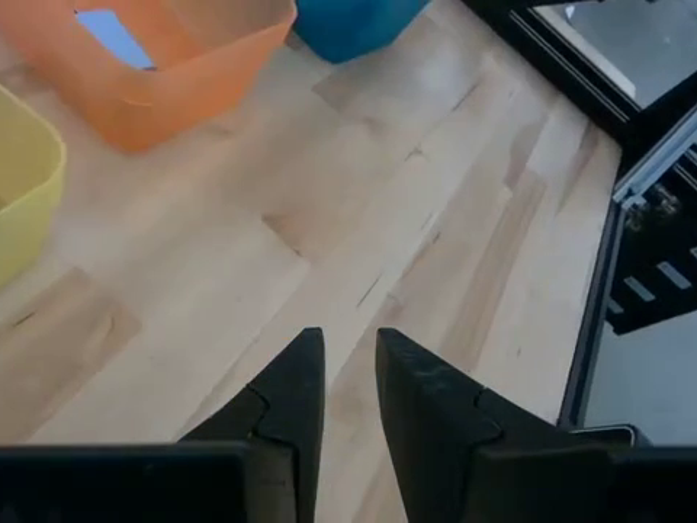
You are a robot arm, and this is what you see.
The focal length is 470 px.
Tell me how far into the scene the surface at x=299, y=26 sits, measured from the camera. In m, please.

0.363 metres.

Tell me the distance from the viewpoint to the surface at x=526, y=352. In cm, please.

34.4 centimetres.

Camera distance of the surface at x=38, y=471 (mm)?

33 millimetres.

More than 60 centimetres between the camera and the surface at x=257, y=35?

No.

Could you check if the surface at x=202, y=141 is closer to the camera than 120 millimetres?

No.

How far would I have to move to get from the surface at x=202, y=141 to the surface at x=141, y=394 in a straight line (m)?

0.152 metres.

